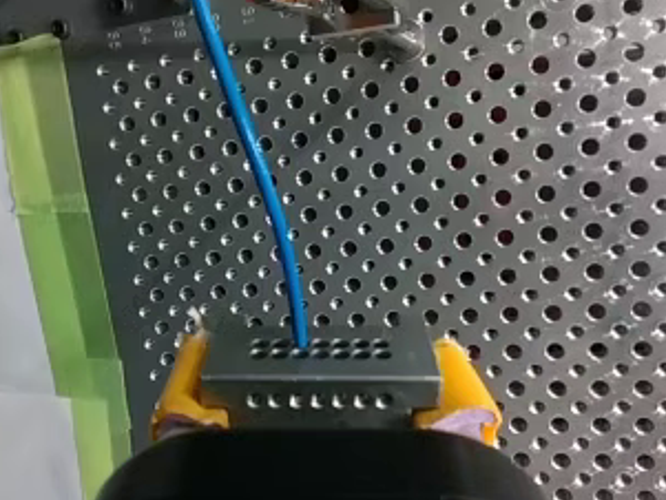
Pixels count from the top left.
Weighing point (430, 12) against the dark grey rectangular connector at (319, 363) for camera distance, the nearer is the dark grey rectangular connector at (319, 363).
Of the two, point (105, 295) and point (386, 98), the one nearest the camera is point (386, 98).
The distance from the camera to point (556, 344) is 346 mm.
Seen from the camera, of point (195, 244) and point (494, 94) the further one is point (195, 244).
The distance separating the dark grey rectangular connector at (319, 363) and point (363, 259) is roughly 245 mm.
